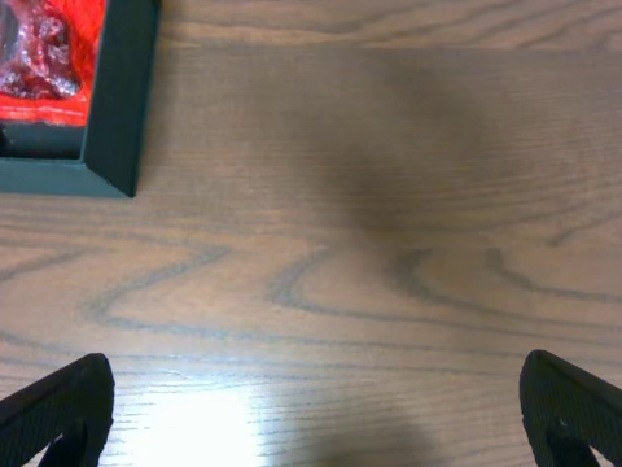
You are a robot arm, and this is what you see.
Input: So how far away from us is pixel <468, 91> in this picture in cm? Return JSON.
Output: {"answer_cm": 36.3}
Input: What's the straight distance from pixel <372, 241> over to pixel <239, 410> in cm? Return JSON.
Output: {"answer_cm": 16.1}
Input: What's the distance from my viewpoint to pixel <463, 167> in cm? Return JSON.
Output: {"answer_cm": 34.9}
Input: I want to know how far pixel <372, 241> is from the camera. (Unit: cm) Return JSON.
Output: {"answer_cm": 33.4}
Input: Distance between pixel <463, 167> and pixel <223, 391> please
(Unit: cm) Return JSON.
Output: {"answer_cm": 25.9}
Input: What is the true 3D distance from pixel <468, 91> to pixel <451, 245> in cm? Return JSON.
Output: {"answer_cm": 13.8}
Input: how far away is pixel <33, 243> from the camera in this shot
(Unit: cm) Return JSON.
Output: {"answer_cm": 32.4}
